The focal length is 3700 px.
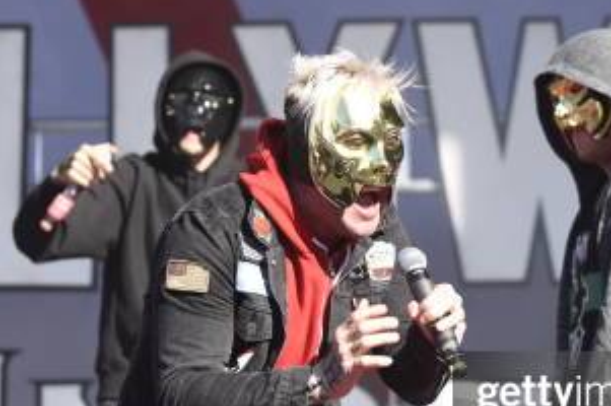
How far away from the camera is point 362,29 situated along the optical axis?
13570mm

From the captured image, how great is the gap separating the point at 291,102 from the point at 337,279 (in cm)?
35

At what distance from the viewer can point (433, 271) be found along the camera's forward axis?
13246 mm

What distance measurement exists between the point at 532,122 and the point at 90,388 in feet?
6.15

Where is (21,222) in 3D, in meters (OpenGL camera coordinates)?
(-0.83, -0.06, -10.78)

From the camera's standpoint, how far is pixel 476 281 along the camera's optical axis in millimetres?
13378

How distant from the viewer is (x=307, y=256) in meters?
6.84

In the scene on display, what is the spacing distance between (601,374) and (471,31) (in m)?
5.66

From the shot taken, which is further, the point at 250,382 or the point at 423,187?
the point at 423,187

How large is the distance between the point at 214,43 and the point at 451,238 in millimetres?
1148

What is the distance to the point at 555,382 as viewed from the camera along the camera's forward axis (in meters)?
8.30

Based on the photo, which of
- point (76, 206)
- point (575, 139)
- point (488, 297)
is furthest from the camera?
point (488, 297)

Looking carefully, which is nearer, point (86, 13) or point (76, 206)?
point (76, 206)

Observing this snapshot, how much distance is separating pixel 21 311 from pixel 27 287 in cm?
10

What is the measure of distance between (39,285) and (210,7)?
1.21 meters

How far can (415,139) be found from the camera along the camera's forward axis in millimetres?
13588

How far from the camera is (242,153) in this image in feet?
43.9

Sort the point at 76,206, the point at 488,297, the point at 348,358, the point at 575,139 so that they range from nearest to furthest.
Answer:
1. the point at 348,358
2. the point at 575,139
3. the point at 76,206
4. the point at 488,297

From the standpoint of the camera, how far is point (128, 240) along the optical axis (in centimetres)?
1056

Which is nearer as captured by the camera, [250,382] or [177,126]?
[250,382]

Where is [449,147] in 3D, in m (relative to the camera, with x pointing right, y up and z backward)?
(0.52, 0.20, -13.49)

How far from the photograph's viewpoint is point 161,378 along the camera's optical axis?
6603 mm

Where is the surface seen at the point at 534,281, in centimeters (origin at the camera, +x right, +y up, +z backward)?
(83, -28, -1338)
